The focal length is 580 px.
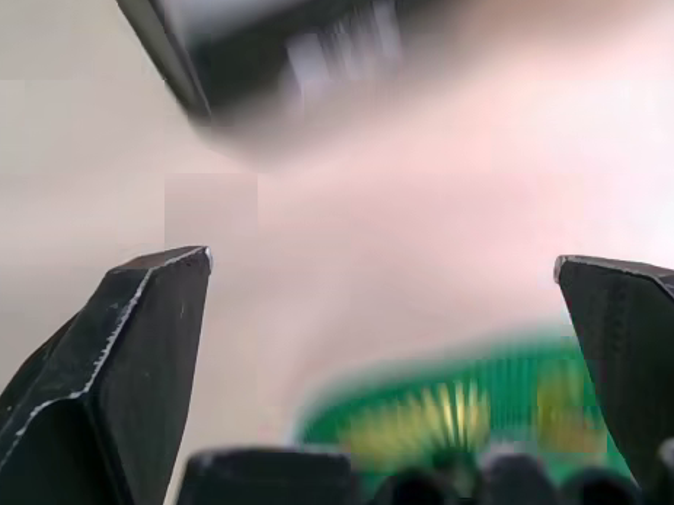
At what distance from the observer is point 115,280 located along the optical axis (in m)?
0.07

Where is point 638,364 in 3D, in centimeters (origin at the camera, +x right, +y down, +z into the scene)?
(4.2, 1.6, 7.9)

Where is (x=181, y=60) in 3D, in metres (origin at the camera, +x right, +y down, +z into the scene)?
(-0.053, -0.066, 0.194)

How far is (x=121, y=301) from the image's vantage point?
71 millimetres

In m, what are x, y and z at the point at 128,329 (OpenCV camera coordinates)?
(-0.024, 0.009, 0.068)

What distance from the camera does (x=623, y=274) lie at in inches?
3.26

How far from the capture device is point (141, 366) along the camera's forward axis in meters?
0.07

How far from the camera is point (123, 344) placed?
0.07 meters

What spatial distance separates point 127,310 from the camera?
0.228 feet

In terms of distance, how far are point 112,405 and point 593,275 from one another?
0.241 feet

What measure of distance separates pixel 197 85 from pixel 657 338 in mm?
169

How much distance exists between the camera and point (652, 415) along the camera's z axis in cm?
7.6

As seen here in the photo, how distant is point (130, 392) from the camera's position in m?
0.07

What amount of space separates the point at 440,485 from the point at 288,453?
0.01m

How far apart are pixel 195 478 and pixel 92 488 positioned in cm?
1.9

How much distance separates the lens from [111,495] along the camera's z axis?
6.6 centimetres
